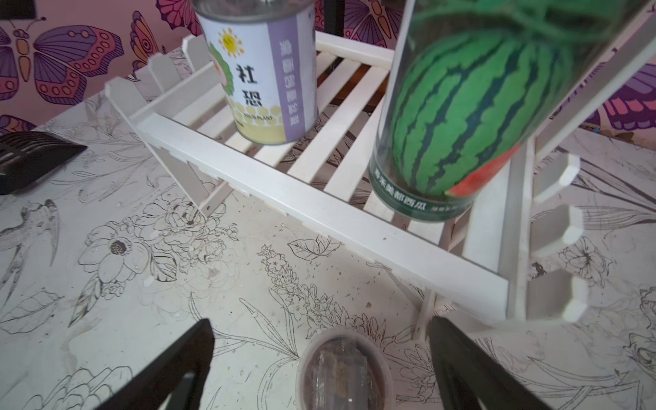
ok so the point at x=371, y=67 and the red-orange cup at x=342, y=369, which one is further away from the camera in this shot The point at x=371, y=67, I'd say.
What's the distance between the red-orange cup at x=342, y=369 and the point at x=225, y=34? Give it in millimetres. I'd say 216 millimeters.
If I drew a straight line from the point at x=371, y=67 to the point at x=338, y=276, how long would it be? Give it in millimetres. Roughly 218 millimeters.
How much distance separates the camera from the point at x=387, y=302? Give it in millimetres. 248 millimeters, roughly.
Checking: how far is the point at x=578, y=306 from the point at x=106, y=255? Give it in millimetres. Estimated: 411 millimeters.
i need the depth for the point at x=106, y=255
Give it in millimetres. 282 millimeters from the camera.
